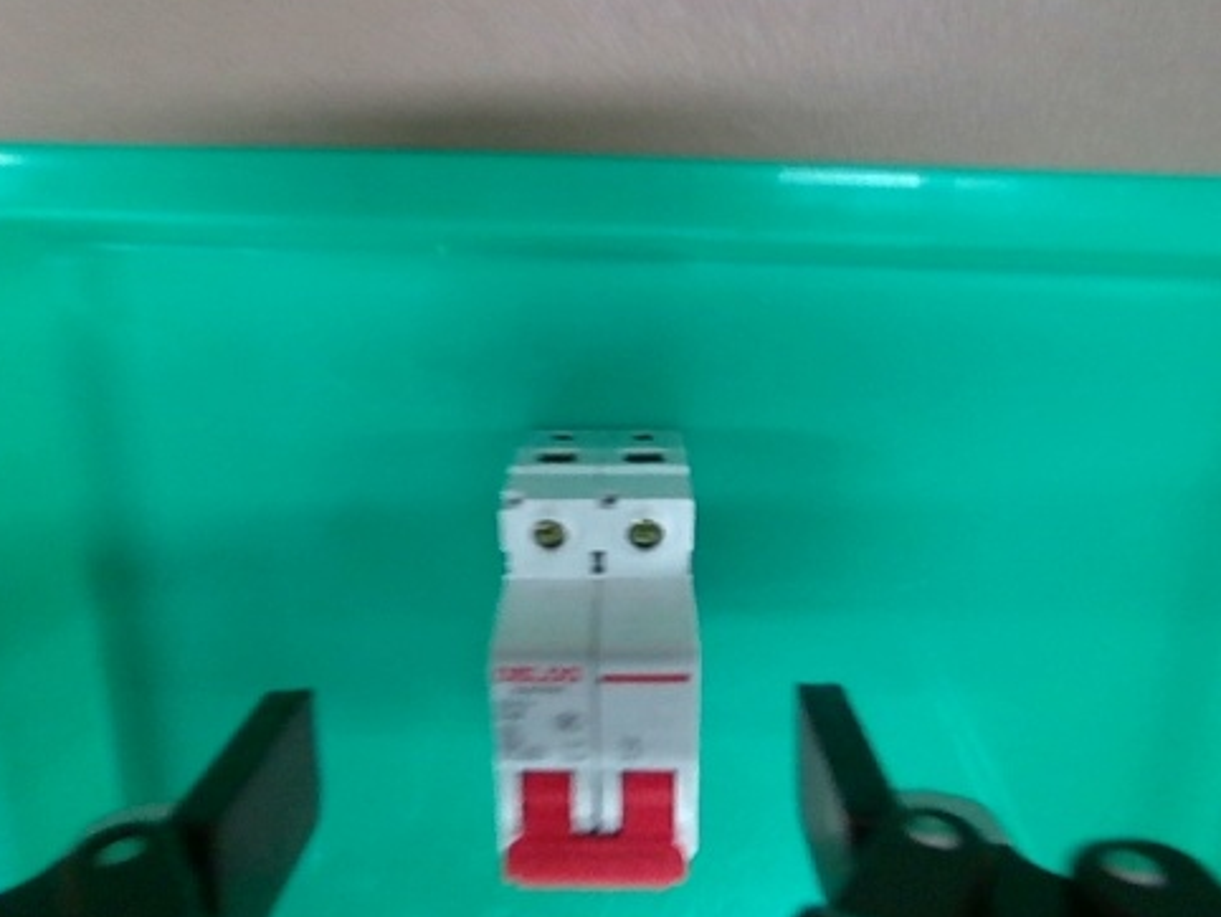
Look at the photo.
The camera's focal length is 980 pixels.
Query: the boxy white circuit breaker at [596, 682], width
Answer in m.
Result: Around 0.035 metres, I'd say.
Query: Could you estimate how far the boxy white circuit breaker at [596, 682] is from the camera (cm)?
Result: Estimated at 16.5 centimetres.
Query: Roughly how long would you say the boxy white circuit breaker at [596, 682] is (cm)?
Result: That's around 8.5 centimetres.
